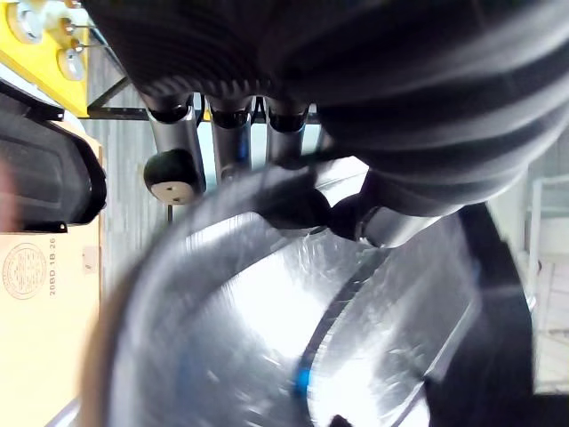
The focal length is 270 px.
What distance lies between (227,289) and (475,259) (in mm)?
171

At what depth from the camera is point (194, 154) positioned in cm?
10.9

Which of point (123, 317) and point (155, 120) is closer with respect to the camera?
point (123, 317)

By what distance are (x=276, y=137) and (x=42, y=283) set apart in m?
0.32

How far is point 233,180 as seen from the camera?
0.10 metres

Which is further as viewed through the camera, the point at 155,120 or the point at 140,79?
the point at 155,120

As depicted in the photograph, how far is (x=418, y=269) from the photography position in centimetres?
15.7

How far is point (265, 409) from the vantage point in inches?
4.58

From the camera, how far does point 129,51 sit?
0.206 ft

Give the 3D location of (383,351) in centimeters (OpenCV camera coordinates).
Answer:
(5.2, 7.1, 15.0)

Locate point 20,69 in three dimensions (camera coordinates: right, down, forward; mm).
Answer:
(-677, -388, 663)

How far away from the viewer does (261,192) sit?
0.10 m

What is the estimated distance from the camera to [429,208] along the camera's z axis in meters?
0.07

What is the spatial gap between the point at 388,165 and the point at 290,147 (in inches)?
2.38

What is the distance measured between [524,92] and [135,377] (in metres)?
0.12

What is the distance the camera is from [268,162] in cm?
10.2

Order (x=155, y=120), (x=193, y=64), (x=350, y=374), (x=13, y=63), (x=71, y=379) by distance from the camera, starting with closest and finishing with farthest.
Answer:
(x=193, y=64)
(x=155, y=120)
(x=350, y=374)
(x=71, y=379)
(x=13, y=63)

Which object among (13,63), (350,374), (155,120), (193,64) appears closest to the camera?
(193,64)

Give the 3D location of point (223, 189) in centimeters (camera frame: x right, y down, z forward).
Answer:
(-2.3, -1.2, 9.4)

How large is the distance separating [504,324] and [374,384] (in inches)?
4.15

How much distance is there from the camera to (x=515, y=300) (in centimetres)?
18.1

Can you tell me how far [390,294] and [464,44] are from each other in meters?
0.13

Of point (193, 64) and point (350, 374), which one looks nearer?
point (193, 64)
